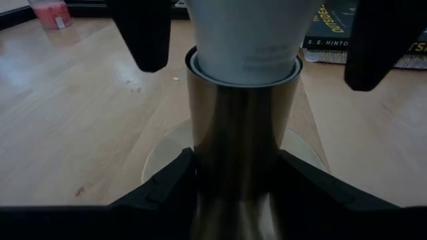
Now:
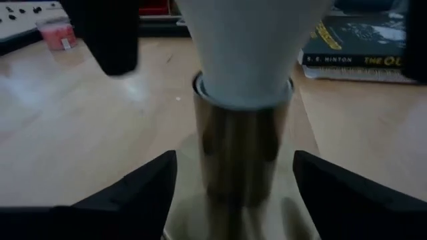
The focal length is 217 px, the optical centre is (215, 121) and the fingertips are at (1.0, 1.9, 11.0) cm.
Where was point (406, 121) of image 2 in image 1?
[408, 107]
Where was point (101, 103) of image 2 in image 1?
[96, 83]
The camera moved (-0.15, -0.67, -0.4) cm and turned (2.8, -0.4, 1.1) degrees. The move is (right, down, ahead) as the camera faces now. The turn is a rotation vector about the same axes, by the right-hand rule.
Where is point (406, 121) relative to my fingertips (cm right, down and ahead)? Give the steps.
In image 1: (408, 107)
Lens distortion: small
Corrected for the turn = (408, 107) rotated by (-2.8, 0.4, -1.1) degrees = (410, 114)
Parallax in y = 114 - 121 = -7 px, too small to triangulate
Depth by eye ~ 18.7 cm
Right of the camera ~ 16.8 cm
Down from the camera ~ 0.0 cm
From the fingertips = (right, down, depth) - fingertips = (16.8, 0.0, 18.7) - (1.0, 1.9, 11.0) = (15.8, -1.9, 7.7) cm
Between the fingers? no
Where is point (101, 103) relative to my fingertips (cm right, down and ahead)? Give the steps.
In image 1: (96, 83)
Lens distortion: small
Corrected for the turn = (96, 83) rotated by (-2.8, 0.4, -1.1) degrees = (98, 96)
Parallax in y = 96 - 103 = -7 px, too small to triangulate
Depth by eye ~ 22.3 cm
Right of the camera = (x - centre x) * depth / focal length = (101 - 215) * 22.3 / 217 = -11.7 cm
Down from the camera = (y - centre y) * depth / focal length = (103 - 121) * 22.3 / 217 = -1.8 cm
From the fingertips = (right, down, depth) - fingertips = (-11.7, -1.8, 22.3) - (1.0, 1.9, 11.0) = (-12.7, -3.7, 11.3) cm
Between the fingers? no
